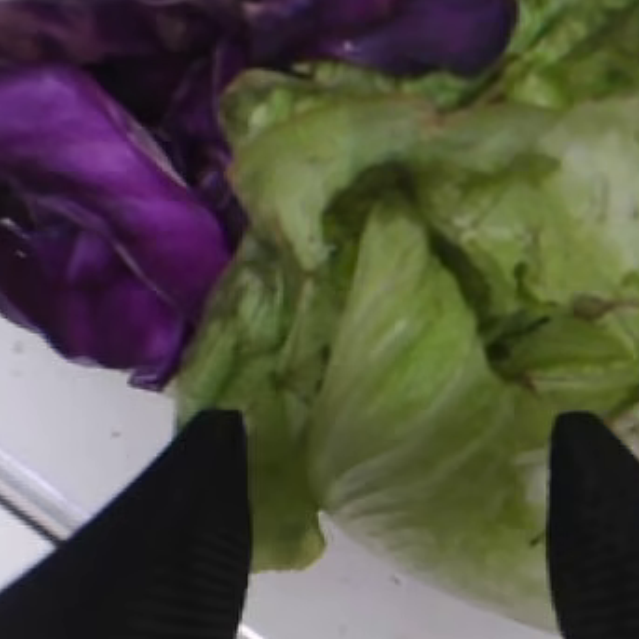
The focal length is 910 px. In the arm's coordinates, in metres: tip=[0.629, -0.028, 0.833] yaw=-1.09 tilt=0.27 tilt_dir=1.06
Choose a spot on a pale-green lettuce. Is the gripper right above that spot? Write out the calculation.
Pale-green lettuce: pixel (433, 375)
Spot straight below the gripper: (402, 474)
Error right in the image: about 0.004 m
Error up in the image: about 0.015 m
Image right, in the arm's axes = (cos(yaw), sin(yaw)) = (cos(-1.09), sin(-1.09)) = (0.462, -0.887)
Image up, in the arm's axes = (-sin(yaw), cos(yaw)) = (0.887, 0.462)
Move = error right * image right + error up * image up = 0.004 * (0.462, -0.887) + 0.015 * (0.887, 0.462) = (0.015, 0.003) m
Goal = tip + move = (0.629, -0.028) + (0.015, 0.003) = (0.644, -0.025) m
Distance to move = sqrt(0.015^2 + 0.003^2) = 0.015 m
Lined up (within 0.02 m)? 0.015 < 0.02, so yes
